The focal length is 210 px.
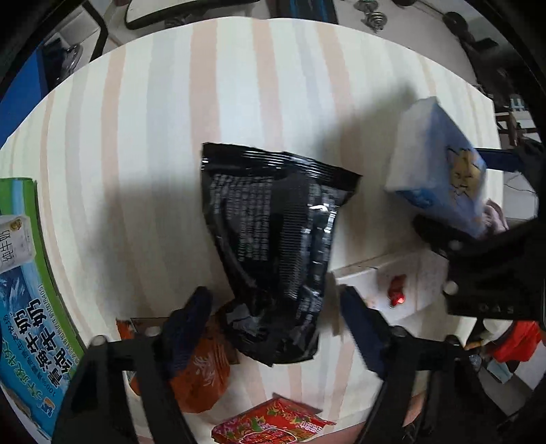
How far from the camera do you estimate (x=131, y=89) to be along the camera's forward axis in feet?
0.257

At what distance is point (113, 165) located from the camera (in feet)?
0.285

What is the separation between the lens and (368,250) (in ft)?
0.396

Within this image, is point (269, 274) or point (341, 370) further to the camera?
point (341, 370)

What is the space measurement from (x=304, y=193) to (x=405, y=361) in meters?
0.078

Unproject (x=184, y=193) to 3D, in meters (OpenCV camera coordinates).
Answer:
(-0.045, -0.019, 0.097)

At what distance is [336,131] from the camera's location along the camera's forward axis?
0.331ft

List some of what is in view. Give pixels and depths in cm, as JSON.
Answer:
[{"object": "striped table", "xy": [238, 85], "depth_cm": 8.9}, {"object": "black bag", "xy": [276, 238], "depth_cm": 8.7}]

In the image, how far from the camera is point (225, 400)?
0.134 m

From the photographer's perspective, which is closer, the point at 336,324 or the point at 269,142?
the point at 269,142

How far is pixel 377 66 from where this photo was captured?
9.3cm

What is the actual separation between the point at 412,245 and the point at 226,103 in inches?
5.92

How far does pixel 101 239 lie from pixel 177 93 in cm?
9.5

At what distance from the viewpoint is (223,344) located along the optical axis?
0.382 ft

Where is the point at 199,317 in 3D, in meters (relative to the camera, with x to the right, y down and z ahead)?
(-0.036, 0.041, 0.090)

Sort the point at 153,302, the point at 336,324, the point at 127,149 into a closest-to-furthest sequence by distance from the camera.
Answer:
the point at 127,149 → the point at 153,302 → the point at 336,324

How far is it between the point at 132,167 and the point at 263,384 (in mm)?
173

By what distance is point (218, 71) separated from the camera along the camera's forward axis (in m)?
0.085
